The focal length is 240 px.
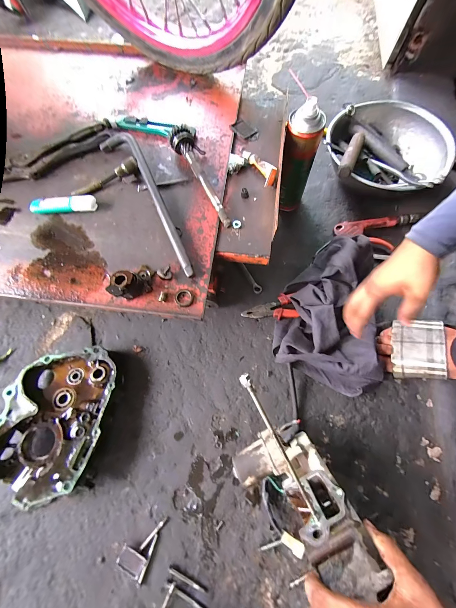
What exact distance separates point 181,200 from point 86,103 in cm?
32.0

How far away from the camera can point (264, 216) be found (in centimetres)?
40.3

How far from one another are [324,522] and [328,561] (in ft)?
0.098

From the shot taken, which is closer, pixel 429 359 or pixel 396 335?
pixel 429 359

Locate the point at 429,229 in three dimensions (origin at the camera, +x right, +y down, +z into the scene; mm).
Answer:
(263, -97, 314)

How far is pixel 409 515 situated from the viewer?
0.401 meters

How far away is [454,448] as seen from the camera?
0.410 metres

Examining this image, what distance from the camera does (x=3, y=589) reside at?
40.2cm

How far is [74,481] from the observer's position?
0.388 meters

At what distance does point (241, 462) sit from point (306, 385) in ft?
0.593

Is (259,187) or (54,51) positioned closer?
(259,187)

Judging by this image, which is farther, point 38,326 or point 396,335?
point 38,326

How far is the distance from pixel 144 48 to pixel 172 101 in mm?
144

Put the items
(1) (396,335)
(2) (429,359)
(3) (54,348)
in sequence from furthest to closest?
(3) (54,348) → (1) (396,335) → (2) (429,359)

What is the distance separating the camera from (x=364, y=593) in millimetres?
225

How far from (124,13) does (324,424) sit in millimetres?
870

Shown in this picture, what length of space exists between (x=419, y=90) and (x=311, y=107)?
0.591m

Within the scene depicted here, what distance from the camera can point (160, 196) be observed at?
404 millimetres

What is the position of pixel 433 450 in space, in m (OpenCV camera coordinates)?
(0.355, 0.253, 0.419)

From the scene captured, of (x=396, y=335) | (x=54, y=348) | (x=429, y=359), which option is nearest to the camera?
(x=429, y=359)

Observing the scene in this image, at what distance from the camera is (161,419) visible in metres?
0.464

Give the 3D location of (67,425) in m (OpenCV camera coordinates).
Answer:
(-0.278, 0.210, 0.428)

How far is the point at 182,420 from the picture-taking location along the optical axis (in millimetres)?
461
